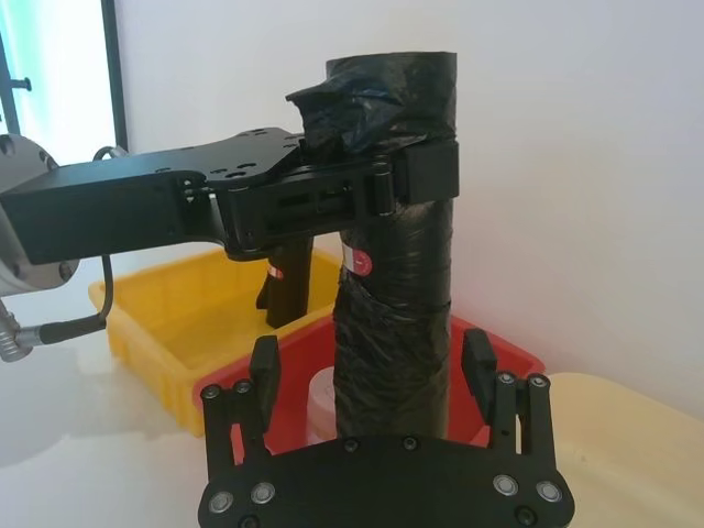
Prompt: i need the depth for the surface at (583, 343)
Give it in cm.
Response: Close to 39.2 centimetres.

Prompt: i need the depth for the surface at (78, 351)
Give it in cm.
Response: Close to 42.2 centimetres.

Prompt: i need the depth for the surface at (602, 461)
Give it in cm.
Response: Close to 35.7 centimetres.

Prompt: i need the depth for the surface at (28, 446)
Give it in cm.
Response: Close to 32.9 centimetres.

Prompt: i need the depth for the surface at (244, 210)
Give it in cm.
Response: Close to 12.0 centimetres.

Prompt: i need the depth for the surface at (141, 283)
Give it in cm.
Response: Close to 43.3 centimetres.

